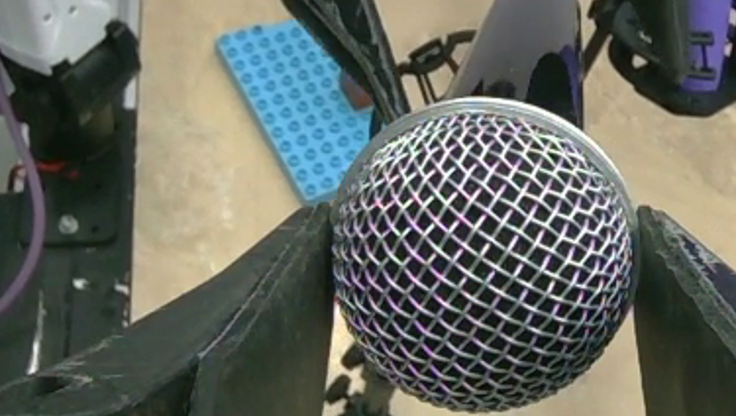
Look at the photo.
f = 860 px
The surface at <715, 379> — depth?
0.088 m

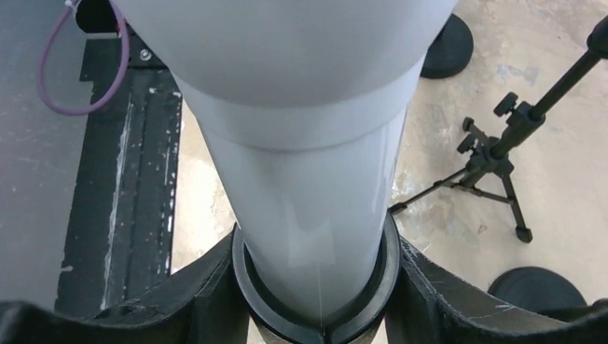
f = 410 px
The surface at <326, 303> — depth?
0.094 m

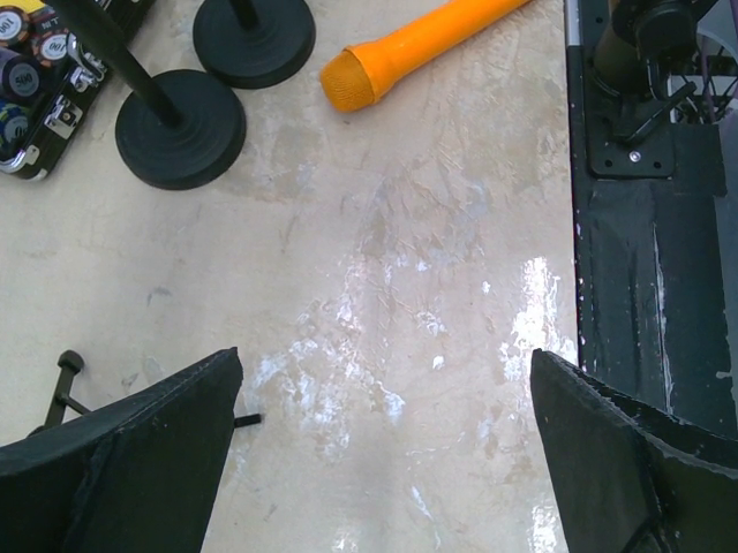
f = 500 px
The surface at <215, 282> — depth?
0.411 m

